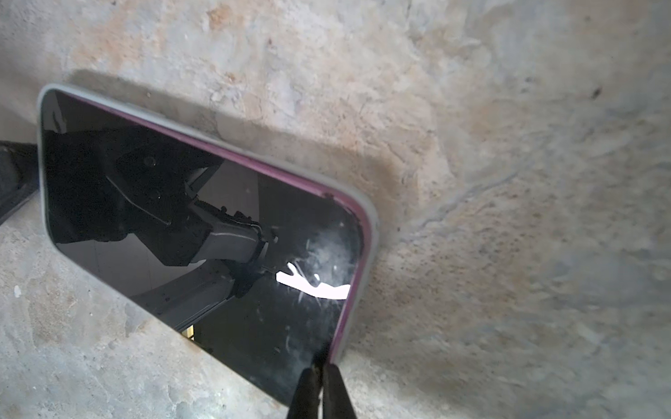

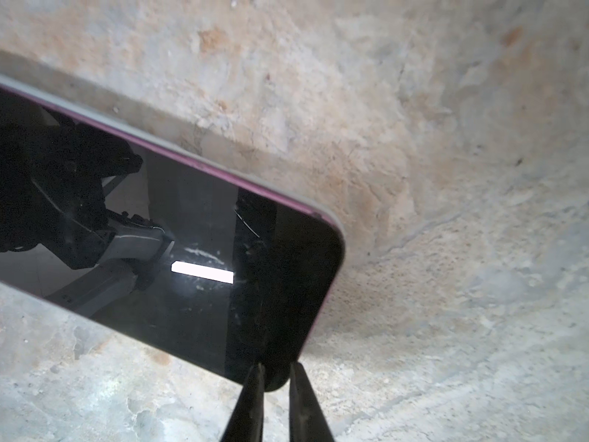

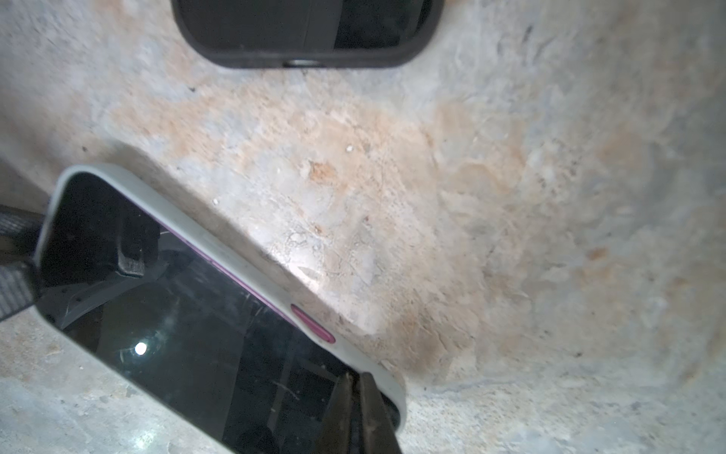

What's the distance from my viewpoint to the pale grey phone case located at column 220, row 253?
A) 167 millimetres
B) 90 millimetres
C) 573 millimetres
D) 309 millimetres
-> B
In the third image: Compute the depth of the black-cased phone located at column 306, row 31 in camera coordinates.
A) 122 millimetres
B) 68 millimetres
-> B
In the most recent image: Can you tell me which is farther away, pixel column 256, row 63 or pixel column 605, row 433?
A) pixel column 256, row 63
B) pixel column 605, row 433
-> B
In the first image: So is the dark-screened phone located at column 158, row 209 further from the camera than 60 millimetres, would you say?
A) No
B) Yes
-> B
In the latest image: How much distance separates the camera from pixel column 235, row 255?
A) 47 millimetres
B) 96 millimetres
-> B
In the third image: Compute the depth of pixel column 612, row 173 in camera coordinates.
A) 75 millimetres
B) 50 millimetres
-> A
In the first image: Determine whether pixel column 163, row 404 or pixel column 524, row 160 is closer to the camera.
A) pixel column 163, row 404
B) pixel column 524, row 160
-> B
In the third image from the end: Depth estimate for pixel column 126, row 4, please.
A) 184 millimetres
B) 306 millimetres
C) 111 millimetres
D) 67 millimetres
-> C
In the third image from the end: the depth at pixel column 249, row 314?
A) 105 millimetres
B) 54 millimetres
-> A
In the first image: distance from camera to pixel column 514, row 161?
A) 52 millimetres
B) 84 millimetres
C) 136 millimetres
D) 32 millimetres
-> B
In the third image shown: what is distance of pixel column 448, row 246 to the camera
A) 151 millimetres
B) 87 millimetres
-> B
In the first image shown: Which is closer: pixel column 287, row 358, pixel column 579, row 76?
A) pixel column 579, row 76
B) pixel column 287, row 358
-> A
